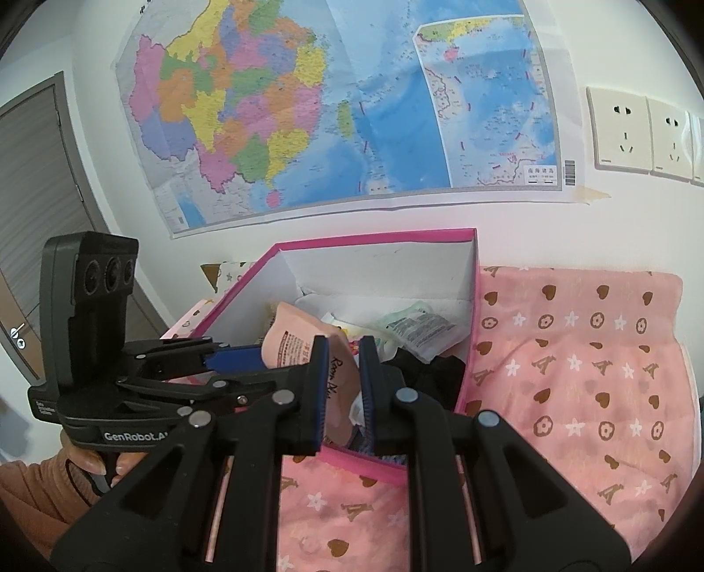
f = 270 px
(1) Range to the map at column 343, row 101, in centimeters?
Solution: 26.8 centimeters
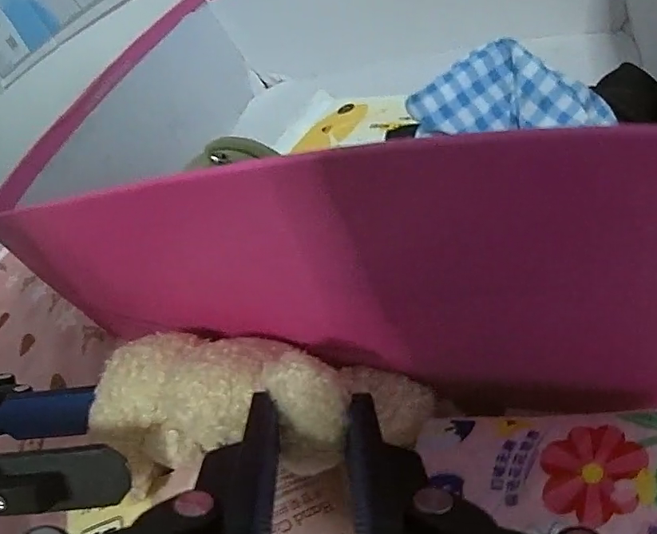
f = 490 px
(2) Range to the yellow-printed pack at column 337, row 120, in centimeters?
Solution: 27.6 centimeters
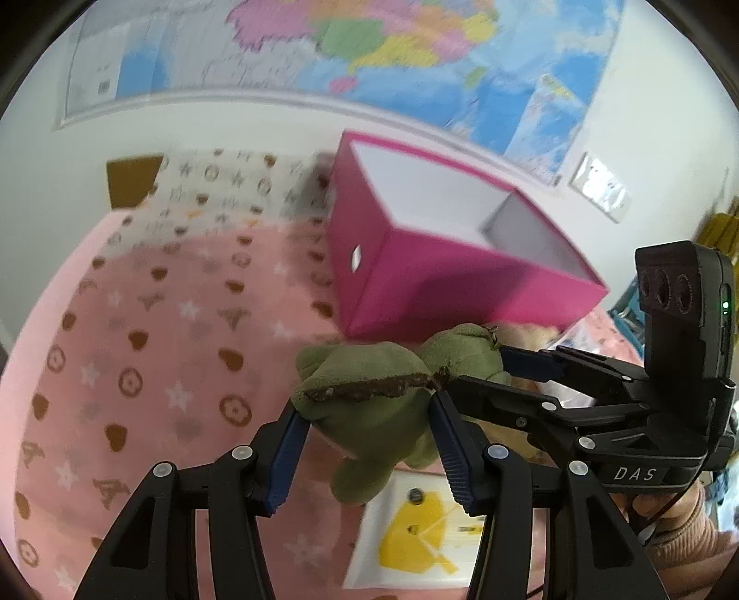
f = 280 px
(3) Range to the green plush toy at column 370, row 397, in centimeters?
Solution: 10.5 centimeters
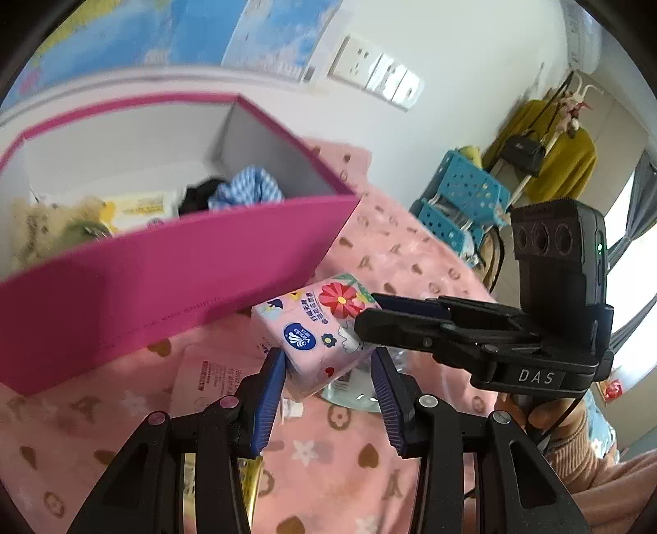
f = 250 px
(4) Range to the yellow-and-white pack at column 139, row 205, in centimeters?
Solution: 18.9 centimeters
